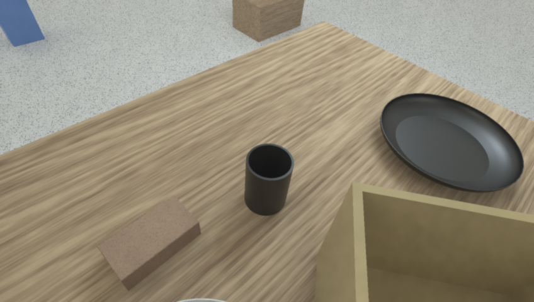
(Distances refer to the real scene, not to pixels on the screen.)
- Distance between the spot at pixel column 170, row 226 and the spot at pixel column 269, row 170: 6 in
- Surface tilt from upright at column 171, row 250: 0°
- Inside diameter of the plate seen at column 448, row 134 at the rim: 9 in
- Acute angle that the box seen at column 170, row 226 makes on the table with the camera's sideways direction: 46°
